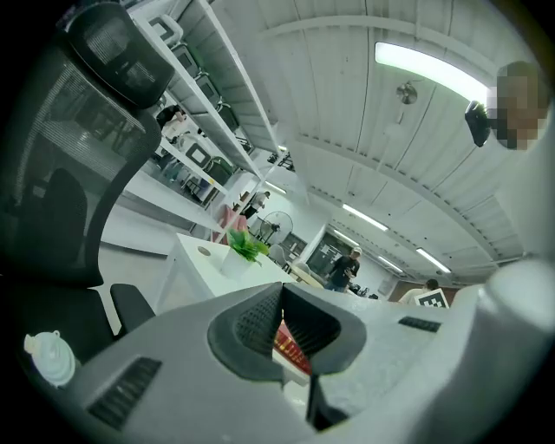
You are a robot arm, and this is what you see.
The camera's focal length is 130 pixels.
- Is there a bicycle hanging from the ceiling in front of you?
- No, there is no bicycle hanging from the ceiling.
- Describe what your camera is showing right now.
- A tilted wide-angle view past a dark gripper shows a large indoor workspace with a mesh office chair, a potted plant on a white table, shelves, several people and long ceiling lights.
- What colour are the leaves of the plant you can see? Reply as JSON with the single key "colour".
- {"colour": "green"}
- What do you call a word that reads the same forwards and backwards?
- A palindrome
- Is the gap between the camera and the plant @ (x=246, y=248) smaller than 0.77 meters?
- Yes
